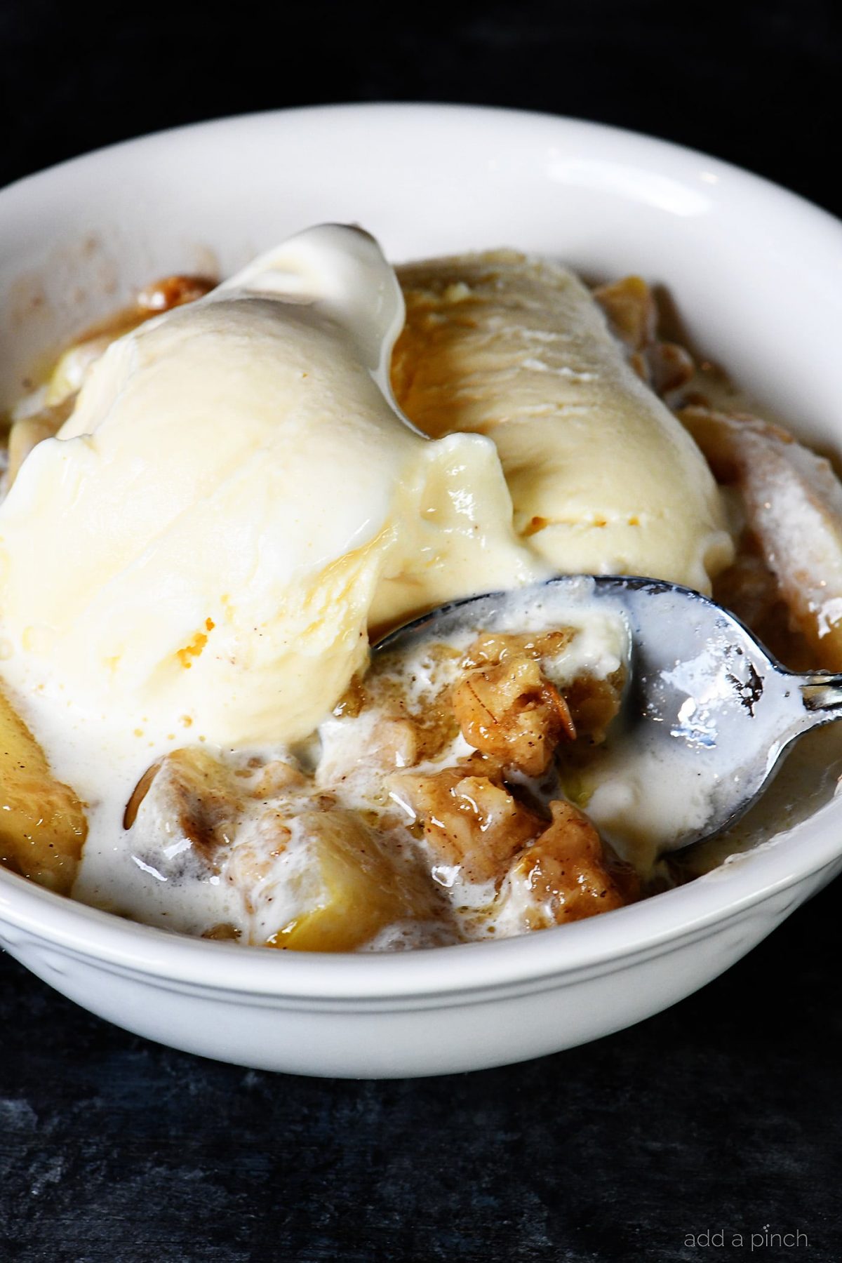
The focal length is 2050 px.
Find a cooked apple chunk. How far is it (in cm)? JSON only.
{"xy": [350, 887], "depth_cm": 25.0}
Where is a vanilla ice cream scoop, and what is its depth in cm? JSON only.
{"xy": [558, 417], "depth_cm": 29.8}
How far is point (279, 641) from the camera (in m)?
0.271
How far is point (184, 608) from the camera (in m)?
0.272
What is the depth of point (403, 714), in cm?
28.0
